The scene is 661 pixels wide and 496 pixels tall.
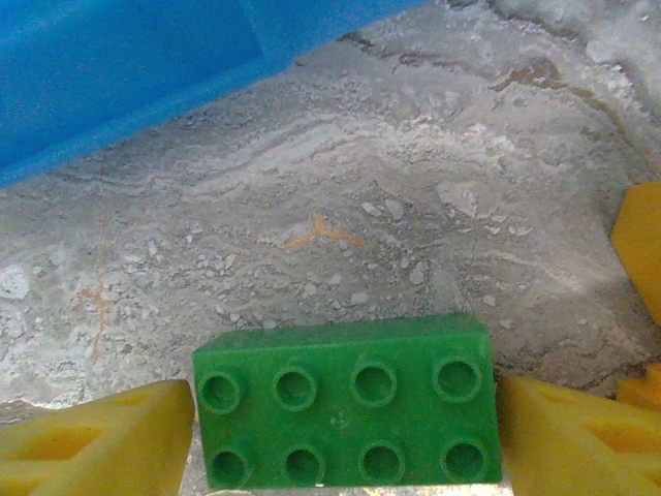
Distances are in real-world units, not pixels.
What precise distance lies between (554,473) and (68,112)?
11.0 centimetres

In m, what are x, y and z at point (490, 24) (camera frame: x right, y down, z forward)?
(0.037, -0.054, 0.096)

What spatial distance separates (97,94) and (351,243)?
62mm

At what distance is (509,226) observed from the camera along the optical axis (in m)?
0.097

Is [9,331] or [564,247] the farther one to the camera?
[9,331]

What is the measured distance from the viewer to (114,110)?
0.080m

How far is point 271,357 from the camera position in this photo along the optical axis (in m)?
0.086

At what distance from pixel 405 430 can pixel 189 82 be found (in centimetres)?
8.1

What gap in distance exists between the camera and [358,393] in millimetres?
80

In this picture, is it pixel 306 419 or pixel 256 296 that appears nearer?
pixel 306 419

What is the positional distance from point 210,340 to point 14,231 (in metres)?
0.066

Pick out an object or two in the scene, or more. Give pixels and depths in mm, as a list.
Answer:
- green eight-stud lego (346, 413): 83 mm

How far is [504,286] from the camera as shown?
9.8 cm

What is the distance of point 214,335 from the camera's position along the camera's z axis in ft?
0.354

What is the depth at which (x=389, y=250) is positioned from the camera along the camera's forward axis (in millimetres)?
101

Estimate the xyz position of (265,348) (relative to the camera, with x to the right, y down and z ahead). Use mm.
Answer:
(-15, 21, 86)

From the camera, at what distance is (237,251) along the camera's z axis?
0.106 m
